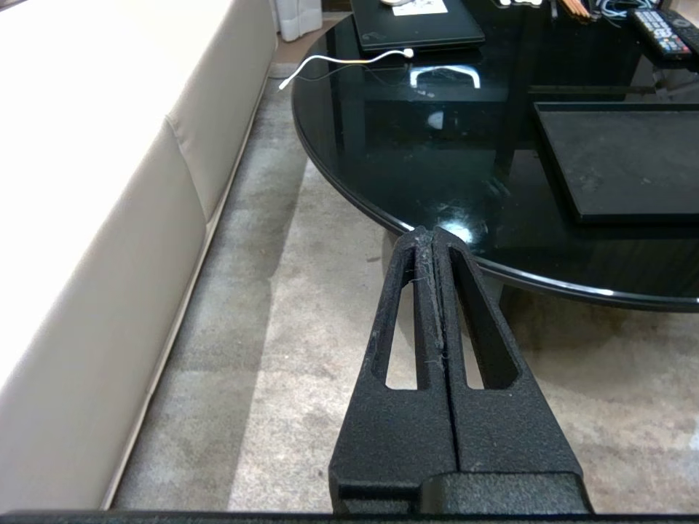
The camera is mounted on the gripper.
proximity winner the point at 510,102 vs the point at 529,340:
point at 510,102
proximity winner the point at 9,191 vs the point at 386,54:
point at 9,191
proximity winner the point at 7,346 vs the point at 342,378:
point at 7,346
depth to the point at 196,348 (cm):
97.3
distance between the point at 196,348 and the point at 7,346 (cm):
50.8
